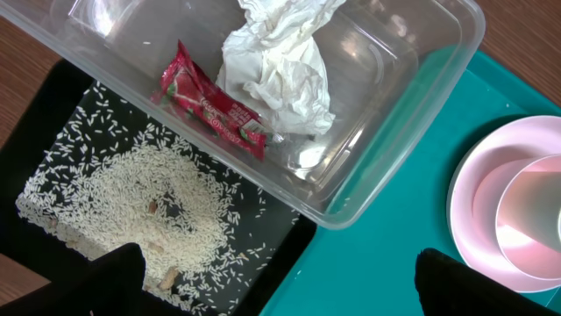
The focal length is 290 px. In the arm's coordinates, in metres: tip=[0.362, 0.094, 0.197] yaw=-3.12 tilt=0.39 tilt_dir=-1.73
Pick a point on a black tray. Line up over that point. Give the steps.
Black tray: pixel (33, 248)
Going straight down, the gripper lands at: (269, 196)
Error right in the picture: about -0.237 m
Error up in the picture: about -0.073 m
Picture right, in the arm's axes = (cos(yaw), sin(yaw)) = (cos(-3.12), sin(-3.12)) = (-1.000, -0.022)
Picture up, in the arm's axes = (-sin(yaw), cos(yaw)) = (0.022, -1.000)
Move = error right * picture right + error up * picture up = -0.237 * (-1.000, -0.022) + (-0.073) * (0.022, -1.000) = (0.235, 0.078) m
Target = tip + move = (0.362, 0.094) + (0.235, 0.078) = (0.597, 0.172) m
Distance to move = sqrt(0.235^2 + 0.078^2) = 0.248 m
Lined up already (within 0.02 m)? 0.248 >= 0.02, so no
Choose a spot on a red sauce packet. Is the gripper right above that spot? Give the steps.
Red sauce packet: pixel (188, 86)
Going straight down, the gripper lands at: (269, 196)
Error right in the picture: about -0.072 m
Error up in the picture: about 0.087 m
Picture right, in the arm's axes = (cos(yaw), sin(yaw)) = (cos(-3.12), sin(-3.12)) = (-1.000, -0.022)
Picture up, in the arm's axes = (-sin(yaw), cos(yaw)) = (0.022, -1.000)
Move = error right * picture right + error up * picture up = -0.072 * (-1.000, -0.022) + 0.087 * (0.022, -1.000) = (0.074, -0.085) m
Target = tip + move = (0.362, 0.094) + (0.074, -0.085) = (0.436, 0.009) m
Distance to move = sqrt(0.074^2 + (-0.085)^2) = 0.113 m
Lined up (within 0.02 m)? 0.113 >= 0.02, so no
